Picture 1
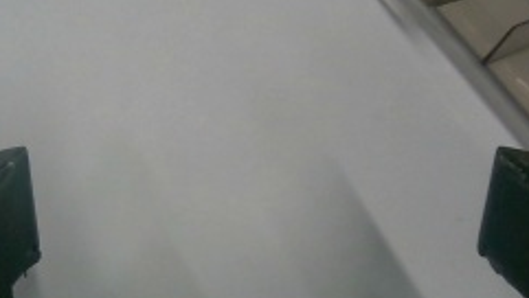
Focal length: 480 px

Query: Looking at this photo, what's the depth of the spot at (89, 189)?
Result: 12.8 cm
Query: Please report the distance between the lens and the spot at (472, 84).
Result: 16.5 cm
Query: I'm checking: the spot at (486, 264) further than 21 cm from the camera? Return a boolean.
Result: false
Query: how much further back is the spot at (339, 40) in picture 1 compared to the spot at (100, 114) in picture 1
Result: 2.6 cm
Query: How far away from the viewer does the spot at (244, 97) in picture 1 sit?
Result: 14.8 cm
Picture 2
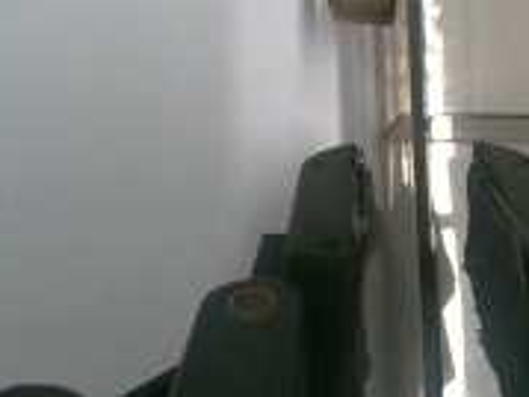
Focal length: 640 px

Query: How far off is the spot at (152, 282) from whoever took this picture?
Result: 12.6 cm
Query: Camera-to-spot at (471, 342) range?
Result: 11.1 cm
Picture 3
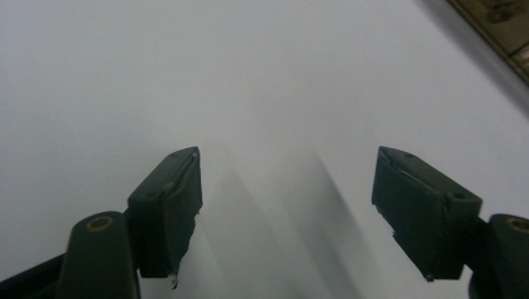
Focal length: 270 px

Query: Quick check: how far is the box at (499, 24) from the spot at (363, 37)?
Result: 9.0 cm
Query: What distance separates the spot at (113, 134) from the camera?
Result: 12.2 cm
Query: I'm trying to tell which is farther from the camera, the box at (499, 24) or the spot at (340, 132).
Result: the box at (499, 24)
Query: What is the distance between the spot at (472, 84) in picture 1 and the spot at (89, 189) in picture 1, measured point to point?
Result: 12.7 cm
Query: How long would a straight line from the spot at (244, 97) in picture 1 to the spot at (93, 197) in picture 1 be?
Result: 5.5 cm
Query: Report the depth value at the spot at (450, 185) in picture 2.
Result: 11.5 cm
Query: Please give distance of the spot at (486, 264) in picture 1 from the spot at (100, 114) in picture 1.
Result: 11.7 cm
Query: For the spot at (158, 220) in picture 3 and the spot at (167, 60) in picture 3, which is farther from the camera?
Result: the spot at (167, 60) in picture 3
